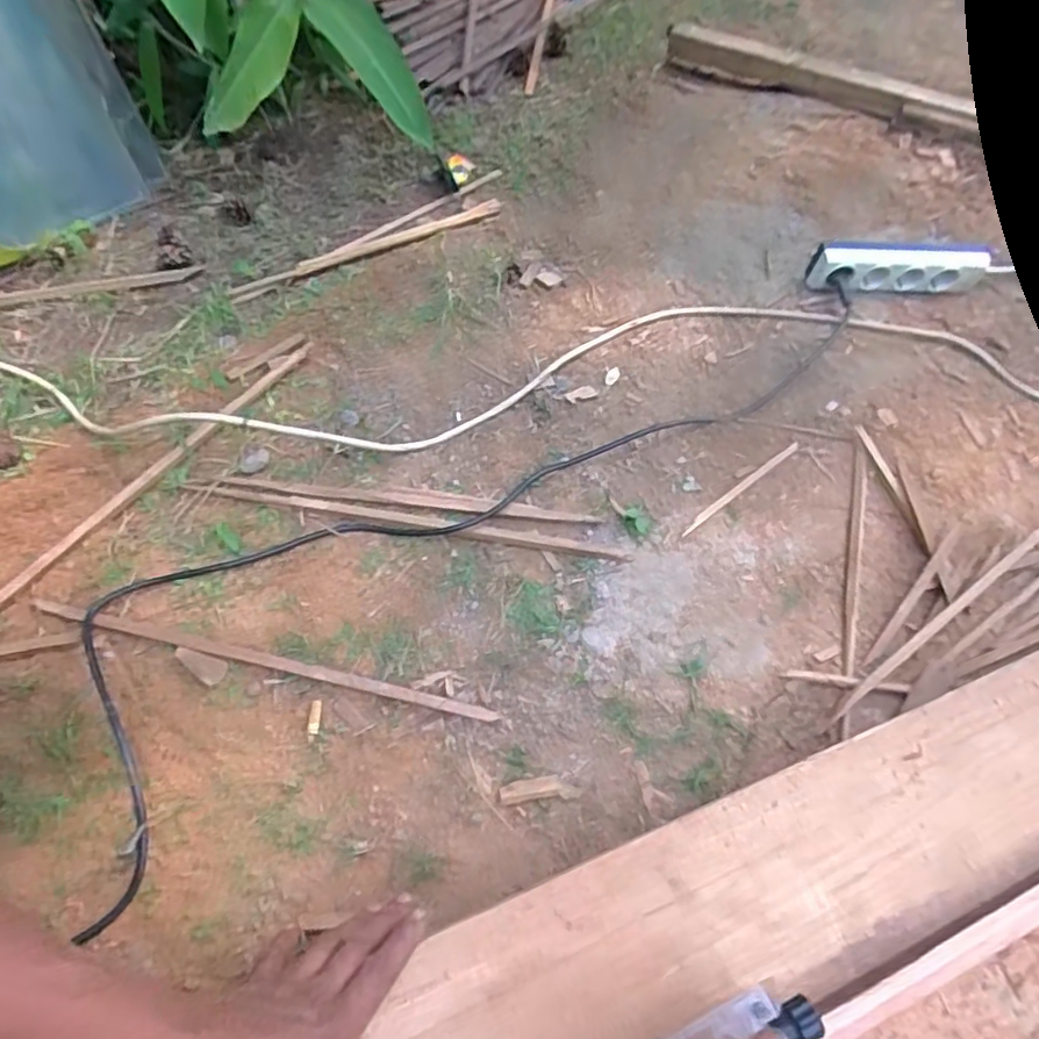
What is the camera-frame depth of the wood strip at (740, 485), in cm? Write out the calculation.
Edge pixels: (681, 534), (798, 443)
True size across the line of sight ≈ 16.9 cm
Size in pixels = √((798 − 681)² + (534 − 443)²) = 148 px
Focal length ≈ 670 px
Depth = focal length × true size / size in pixels = 670 × 16.9 / 148 = 76.5 cm
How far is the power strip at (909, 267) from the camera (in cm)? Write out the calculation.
Edge pixels: (807, 264), (990, 268)
True size across the line of sight ≈ 26.1 cm
Size in pixels = √((990 − 807)² + (268 − 264)²) = 183 px
Depth = focal length × true size / size in pixels = 670 × 26.1 / 183 = 95.6 cm
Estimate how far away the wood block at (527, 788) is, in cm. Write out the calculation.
Edge pixels: (499, 796), (562, 783)
True size across the line of sight ≈ 5.5 cm
Size in pixels = √((562 − 499)² + (796 − 783)²) = 64 px
Depth = focal length × true size / size in pixels = 670 × 5.5 / 64 = 57.6 cm
